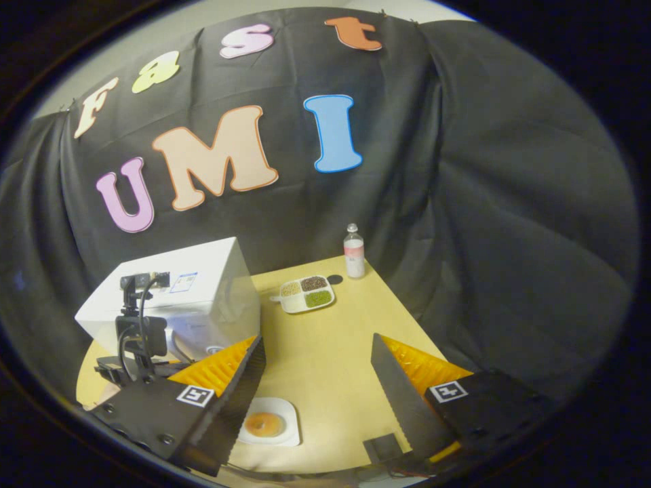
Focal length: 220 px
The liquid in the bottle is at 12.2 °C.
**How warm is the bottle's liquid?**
12.2 °C

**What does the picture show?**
A gripper's open jaws face a light wooden table holding a white box-like object, a bottle and two white dishes, with colourful letters on a black curtain behind.

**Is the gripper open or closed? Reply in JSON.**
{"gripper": "open"}

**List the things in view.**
A table, a white box-like object, a bottle, a divided tray, a white plate with a round orange-brown item, a black curtain, colourful letters and a gripper.

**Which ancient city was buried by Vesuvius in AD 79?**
Pompeii was buried when Vesuvius erupted in AD 79.

**Estimate the camera's range to the spot at (369, 247). In cm, please. No need to be exact. Reply in plain English.**
Roughly 81 centimetres from the viewpoint.

